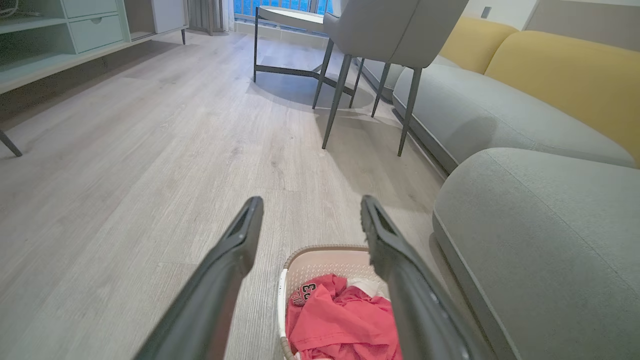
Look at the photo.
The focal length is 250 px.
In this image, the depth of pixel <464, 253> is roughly fifty-nine centimetres.
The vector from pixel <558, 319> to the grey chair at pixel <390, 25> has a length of ninety-three centimetres.
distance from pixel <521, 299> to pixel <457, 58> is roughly two hundred twelve centimetres
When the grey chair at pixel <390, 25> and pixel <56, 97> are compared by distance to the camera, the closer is the grey chair at pixel <390, 25>.
